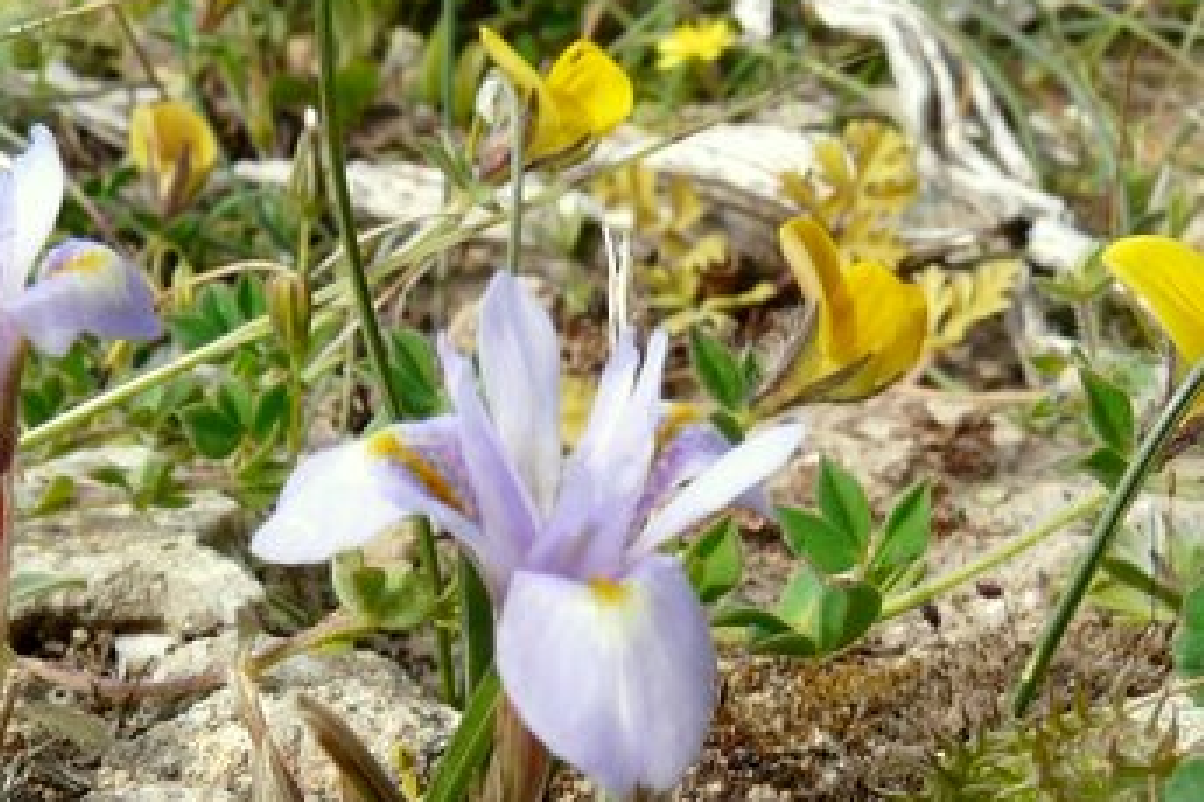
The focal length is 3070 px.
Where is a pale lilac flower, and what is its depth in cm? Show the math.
Pixel: (554, 534)
Endpoints: (449, 344), (708, 730)
Span in pixels = sqrt((708 - 449)^2 + (730 - 344)^2) = 465 px
Real span ≈ 2.6 cm
Distance = focal length * real span / span in pixels = 3070 * 2.6 / 465 = 17.2 cm
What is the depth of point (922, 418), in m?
0.303
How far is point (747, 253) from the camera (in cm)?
33.5
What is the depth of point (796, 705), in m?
0.240
